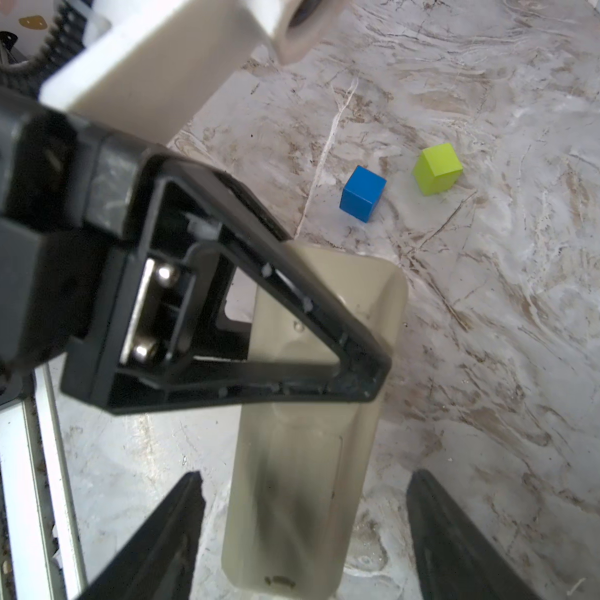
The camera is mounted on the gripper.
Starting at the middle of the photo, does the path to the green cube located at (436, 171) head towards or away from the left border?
away from
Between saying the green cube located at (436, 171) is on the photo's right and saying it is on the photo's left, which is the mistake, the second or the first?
the second
